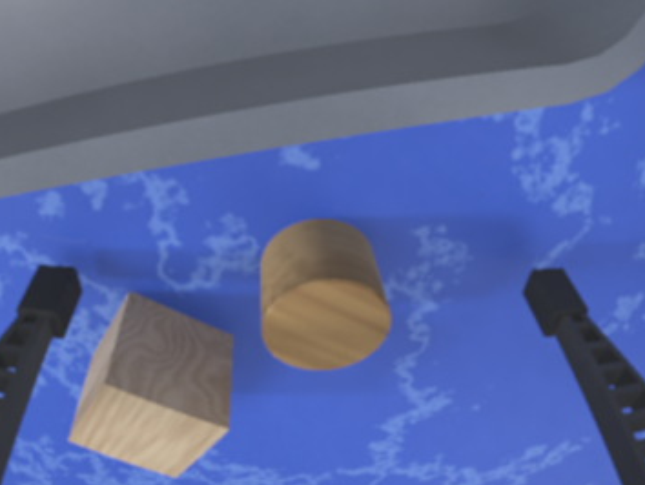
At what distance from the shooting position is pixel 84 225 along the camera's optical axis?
0.100m

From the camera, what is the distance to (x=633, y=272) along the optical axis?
5.09 inches

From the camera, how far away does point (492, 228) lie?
11.3 centimetres

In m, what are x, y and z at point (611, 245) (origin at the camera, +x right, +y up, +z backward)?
(0.077, -0.002, -0.122)

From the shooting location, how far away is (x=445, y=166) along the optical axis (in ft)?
0.333

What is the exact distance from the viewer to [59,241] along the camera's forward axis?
10.2cm

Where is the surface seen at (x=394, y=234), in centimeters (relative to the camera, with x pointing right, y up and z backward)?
(1.6, 0.2, -11.0)

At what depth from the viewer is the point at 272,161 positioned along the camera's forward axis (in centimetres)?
9.7

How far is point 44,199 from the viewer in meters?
0.096

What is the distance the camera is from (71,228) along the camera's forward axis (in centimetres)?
10.1
